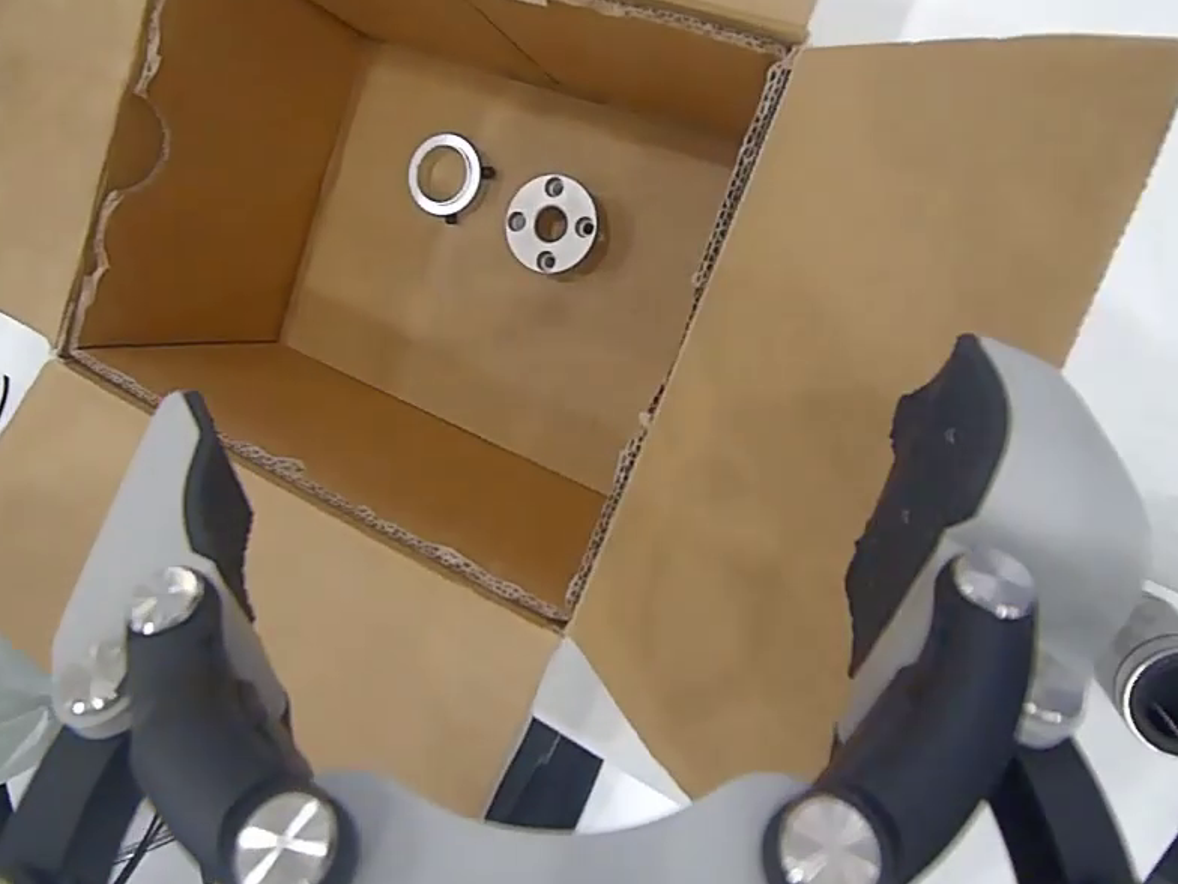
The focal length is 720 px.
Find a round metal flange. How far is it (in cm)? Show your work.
Location: (549, 217)
Edge pixels: (552, 175), (552, 274)
Apparent size = 274 - 175 = 99 px
Actual size: about 5.7 cm
Distance from the camera = focal length * actual size / apparent size = 720 * 5.7 / 99 = 41.5 cm
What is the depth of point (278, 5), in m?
0.401
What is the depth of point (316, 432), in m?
0.374
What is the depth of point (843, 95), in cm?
21.8
